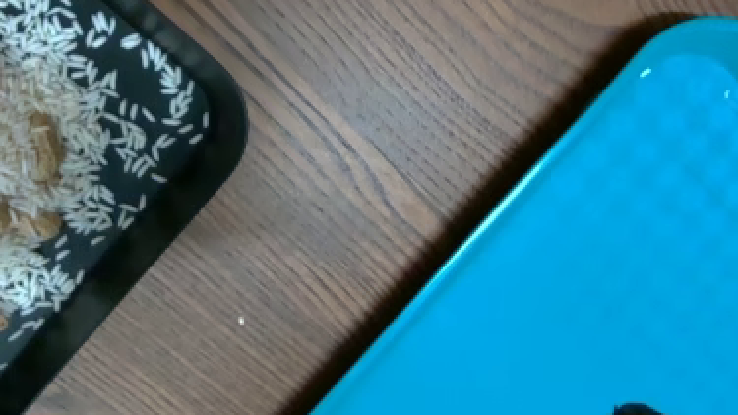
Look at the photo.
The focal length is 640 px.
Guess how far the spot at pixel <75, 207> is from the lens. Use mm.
232

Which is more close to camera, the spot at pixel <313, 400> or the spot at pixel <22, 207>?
spot at pixel <22, 207>

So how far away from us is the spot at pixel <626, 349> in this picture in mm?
324

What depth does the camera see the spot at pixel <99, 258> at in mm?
241

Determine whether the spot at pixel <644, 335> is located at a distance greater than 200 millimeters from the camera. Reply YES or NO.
YES

